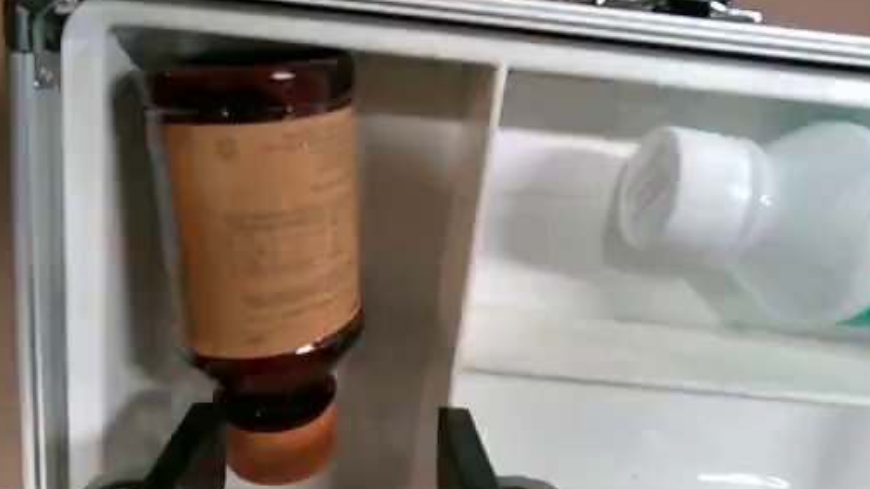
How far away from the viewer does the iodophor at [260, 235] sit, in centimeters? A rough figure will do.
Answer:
13 centimeters or so.
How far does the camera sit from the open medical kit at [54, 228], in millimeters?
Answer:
Looks like 136 millimeters.
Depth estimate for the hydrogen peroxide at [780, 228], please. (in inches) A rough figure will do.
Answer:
The depth is 5 inches.
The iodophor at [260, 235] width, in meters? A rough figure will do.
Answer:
My estimate is 0.04 meters.
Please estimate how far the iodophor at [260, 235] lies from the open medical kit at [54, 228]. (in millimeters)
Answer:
I get 45 millimeters.
